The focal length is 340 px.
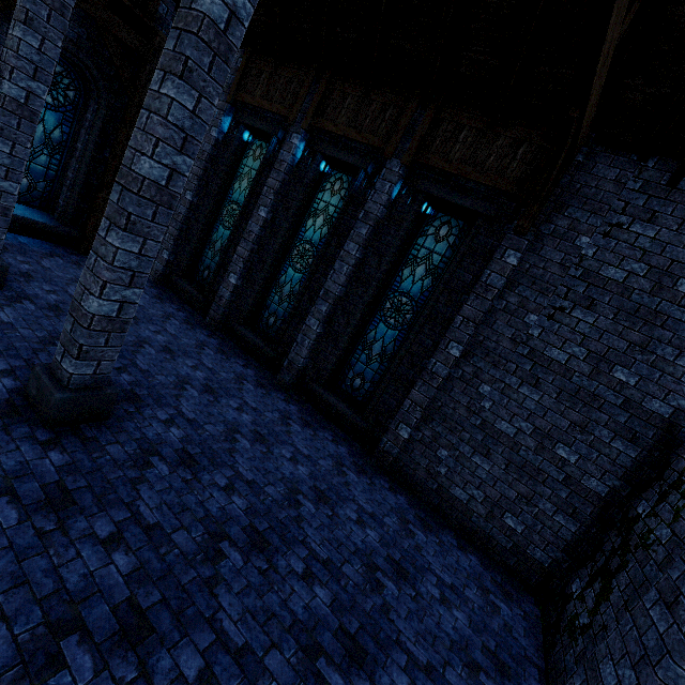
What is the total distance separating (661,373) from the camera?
17.2 ft

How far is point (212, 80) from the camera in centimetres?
360

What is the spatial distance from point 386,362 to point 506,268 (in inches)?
121

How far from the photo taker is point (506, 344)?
6.25m

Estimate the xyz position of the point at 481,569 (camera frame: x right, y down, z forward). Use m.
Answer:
(2.34, 3.83, 5.77)

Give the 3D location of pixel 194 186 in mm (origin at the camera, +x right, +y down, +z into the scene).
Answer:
(-4426, -4650, 10227)

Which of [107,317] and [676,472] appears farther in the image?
[676,472]

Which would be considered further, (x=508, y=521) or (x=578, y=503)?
(x=508, y=521)

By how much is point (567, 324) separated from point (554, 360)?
2.08ft

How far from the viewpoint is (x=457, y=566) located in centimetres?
555

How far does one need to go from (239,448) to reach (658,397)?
658 centimetres

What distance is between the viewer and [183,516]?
394 cm

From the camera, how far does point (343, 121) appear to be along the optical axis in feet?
26.2

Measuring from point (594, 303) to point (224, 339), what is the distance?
8370mm

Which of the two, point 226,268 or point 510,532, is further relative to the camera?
point 226,268

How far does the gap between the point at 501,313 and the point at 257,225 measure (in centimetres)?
637

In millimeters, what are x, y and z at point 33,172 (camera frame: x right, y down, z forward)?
(-8058, -4427, 8938)

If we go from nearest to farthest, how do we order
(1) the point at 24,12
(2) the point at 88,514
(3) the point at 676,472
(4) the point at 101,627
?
1. (4) the point at 101,627
2. (2) the point at 88,514
3. (3) the point at 676,472
4. (1) the point at 24,12

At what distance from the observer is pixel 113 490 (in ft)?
12.5

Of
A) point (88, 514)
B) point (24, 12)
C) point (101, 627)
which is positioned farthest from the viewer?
point (24, 12)

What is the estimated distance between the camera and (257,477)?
16.8ft

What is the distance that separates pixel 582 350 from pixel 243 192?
9.29 meters

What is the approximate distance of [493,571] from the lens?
19.4ft
